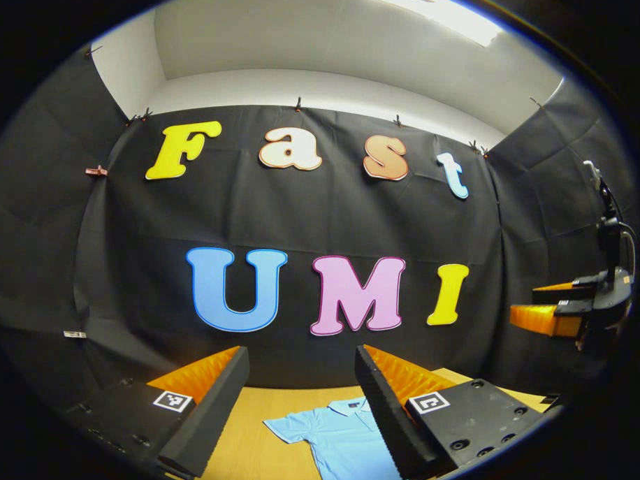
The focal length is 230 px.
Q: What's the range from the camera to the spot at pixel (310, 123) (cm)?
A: 87.3
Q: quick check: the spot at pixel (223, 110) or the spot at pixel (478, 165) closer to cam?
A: spot at pixel (223, 110)
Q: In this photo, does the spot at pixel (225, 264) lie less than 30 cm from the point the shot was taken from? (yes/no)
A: no
